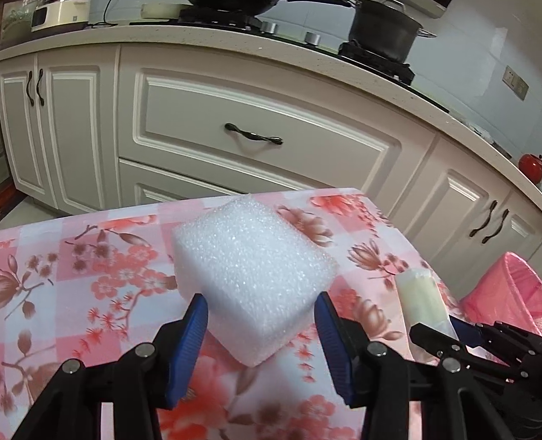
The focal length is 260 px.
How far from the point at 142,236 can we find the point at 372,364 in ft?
0.789

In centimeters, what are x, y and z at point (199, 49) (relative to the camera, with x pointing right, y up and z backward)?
(-14.1, 35.1, -43.8)

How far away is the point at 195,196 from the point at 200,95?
27.1 cm

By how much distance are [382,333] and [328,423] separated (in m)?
0.111

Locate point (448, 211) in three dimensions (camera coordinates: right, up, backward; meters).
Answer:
(0.452, 0.029, -0.556)

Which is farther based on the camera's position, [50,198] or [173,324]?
[50,198]

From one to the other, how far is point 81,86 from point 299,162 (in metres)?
0.633

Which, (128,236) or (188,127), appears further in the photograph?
(188,127)

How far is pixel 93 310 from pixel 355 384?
7.96 inches

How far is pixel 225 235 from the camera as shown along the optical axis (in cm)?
11.2

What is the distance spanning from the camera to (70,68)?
474 millimetres

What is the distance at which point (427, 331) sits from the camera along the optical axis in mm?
171

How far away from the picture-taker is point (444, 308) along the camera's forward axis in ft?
0.624

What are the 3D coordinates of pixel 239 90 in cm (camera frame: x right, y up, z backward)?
(-6.2, 26.8, -49.5)

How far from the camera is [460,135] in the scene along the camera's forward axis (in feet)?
1.372

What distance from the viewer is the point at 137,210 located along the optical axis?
26.9 cm

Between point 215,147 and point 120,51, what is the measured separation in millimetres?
349

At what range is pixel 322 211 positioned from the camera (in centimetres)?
36.3

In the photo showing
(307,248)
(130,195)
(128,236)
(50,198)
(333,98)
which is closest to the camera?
(307,248)

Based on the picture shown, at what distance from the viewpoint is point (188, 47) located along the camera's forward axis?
0.436 metres

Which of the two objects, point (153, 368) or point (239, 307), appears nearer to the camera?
point (153, 368)

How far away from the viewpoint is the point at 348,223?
1.186 ft

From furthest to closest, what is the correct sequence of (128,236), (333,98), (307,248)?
(333,98), (128,236), (307,248)
